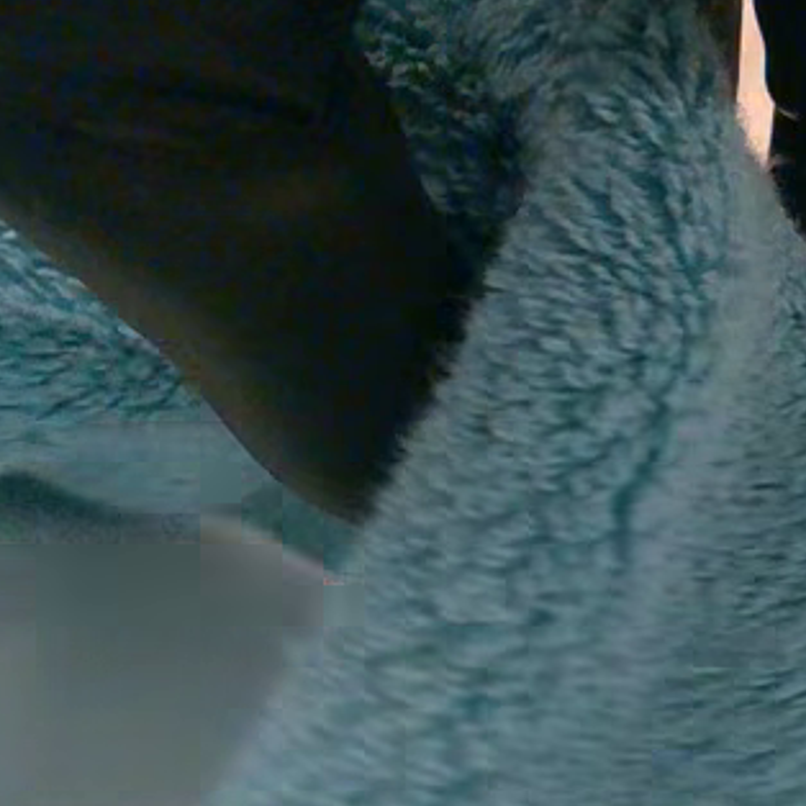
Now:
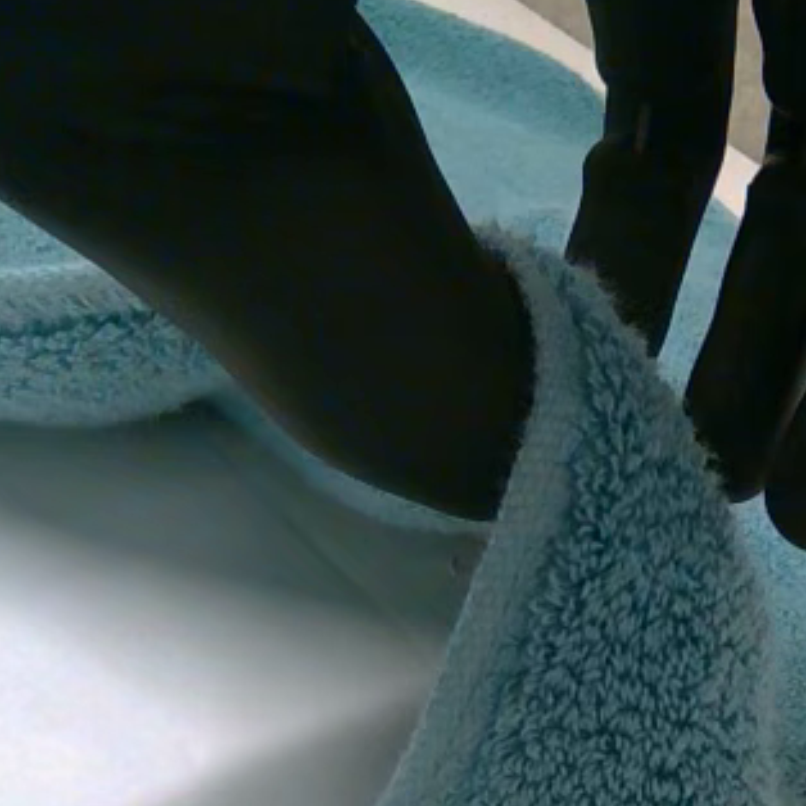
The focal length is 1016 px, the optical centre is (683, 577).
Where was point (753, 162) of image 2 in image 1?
hidden
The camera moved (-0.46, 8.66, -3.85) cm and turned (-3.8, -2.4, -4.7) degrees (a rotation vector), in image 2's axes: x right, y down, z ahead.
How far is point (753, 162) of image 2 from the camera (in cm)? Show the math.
Same point in image 1: hidden, so can't triangulate
Depth ≈ 69.7 cm
